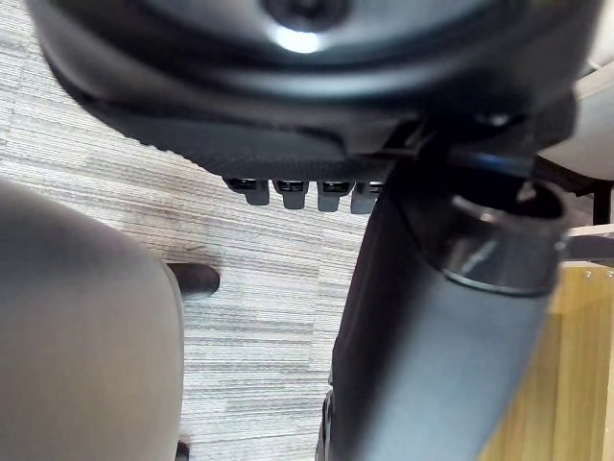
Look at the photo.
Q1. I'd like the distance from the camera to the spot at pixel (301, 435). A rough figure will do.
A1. 60 centimetres

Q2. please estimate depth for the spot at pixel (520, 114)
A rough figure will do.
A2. 4 centimetres

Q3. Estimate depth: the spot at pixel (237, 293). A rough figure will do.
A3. 56 centimetres

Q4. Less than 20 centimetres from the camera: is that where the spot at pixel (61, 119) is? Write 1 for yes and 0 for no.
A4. 0

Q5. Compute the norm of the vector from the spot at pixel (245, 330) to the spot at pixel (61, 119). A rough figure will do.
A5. 47 centimetres

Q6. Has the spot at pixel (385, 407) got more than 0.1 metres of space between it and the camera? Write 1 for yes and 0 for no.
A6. 0

